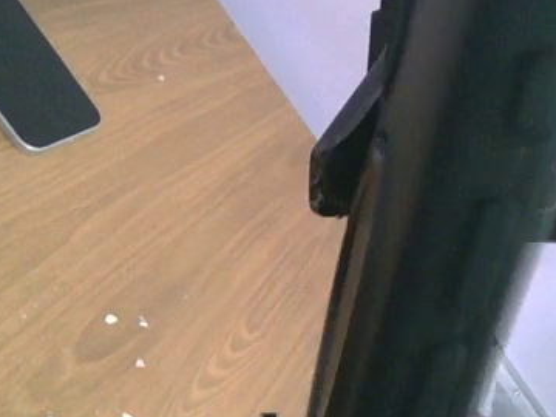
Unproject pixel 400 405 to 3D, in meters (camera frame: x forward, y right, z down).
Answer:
(0.070, 0.015, 0.024)

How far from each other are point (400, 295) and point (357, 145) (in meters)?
0.06

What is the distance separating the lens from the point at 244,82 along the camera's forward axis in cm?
60.2

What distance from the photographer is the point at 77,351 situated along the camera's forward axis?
13.59 inches

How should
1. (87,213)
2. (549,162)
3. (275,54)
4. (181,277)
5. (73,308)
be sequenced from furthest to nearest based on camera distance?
1. (275,54)
2. (181,277)
3. (87,213)
4. (73,308)
5. (549,162)

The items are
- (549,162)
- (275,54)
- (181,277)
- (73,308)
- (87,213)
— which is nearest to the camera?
(549,162)

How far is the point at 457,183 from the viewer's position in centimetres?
6.3

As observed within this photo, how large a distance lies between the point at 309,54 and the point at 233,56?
0.10m

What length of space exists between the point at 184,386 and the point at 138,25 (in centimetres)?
30.4

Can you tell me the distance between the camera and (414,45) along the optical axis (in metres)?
0.07

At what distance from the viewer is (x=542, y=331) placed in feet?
2.34

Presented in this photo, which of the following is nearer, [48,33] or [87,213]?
[87,213]

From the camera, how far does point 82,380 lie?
0.34m

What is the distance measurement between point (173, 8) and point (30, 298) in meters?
0.33

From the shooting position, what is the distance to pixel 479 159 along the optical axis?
6.2 cm

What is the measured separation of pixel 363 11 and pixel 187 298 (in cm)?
37.9

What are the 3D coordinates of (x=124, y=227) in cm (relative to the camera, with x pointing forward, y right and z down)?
(41.0, -10.1, 1.3)

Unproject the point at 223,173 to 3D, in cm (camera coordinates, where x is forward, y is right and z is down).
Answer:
(51.2, -4.5, -2.8)

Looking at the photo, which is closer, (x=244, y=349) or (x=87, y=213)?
(x=87, y=213)

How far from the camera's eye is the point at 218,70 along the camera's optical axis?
0.58 m

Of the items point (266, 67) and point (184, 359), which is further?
point (266, 67)

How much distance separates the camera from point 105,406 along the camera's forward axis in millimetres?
340

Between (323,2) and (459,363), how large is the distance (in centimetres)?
63.1
